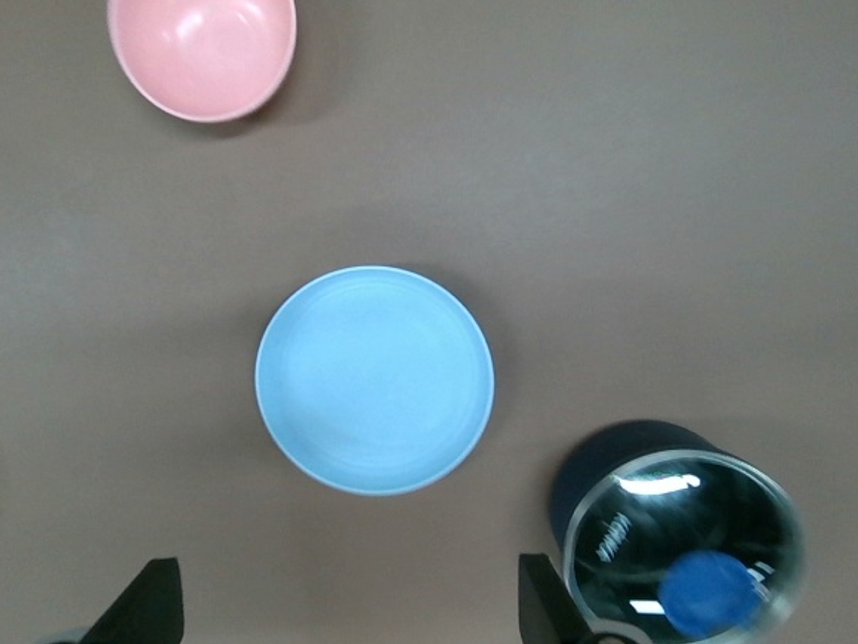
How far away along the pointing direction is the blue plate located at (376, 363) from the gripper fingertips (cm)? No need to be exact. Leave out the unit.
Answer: 33
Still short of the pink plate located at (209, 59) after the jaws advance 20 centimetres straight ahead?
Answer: yes
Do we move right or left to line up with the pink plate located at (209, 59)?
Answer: left
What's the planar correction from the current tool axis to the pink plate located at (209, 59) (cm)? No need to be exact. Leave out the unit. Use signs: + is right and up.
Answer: -13, 26
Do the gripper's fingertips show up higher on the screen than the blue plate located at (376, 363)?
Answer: no
